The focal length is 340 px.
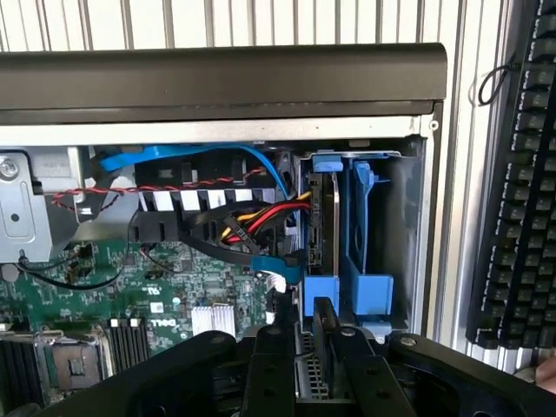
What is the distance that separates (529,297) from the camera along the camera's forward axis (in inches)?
13.85

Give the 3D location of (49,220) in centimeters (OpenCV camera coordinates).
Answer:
(-17.7, 0.6, 26.2)

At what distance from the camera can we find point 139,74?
0.567 ft

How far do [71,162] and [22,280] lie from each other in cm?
25.1

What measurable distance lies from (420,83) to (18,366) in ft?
1.562

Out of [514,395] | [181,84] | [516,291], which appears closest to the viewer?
[514,395]

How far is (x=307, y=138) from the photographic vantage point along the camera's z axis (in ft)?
0.593

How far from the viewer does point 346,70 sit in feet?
0.566

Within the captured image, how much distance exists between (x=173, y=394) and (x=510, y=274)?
37.0cm

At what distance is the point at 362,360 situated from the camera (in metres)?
0.090

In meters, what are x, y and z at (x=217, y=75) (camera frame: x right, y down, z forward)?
(-0.030, -0.070, 0.173)

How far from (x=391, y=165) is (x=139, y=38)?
27.3 centimetres

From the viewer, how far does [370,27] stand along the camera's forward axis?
1.085ft

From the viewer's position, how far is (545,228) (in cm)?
33.8

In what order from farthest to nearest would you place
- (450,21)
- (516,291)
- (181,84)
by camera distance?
1. (516,291)
2. (450,21)
3. (181,84)

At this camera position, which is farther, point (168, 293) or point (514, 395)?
point (168, 293)

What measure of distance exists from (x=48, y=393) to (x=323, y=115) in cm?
43.6

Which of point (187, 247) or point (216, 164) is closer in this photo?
point (216, 164)

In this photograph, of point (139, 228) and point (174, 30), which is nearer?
point (139, 228)

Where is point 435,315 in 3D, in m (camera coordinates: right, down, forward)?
(0.184, 0.121, 0.395)

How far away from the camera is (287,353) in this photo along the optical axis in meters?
0.093

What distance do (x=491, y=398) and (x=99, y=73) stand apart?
20.4cm

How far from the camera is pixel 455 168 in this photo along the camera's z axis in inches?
14.19
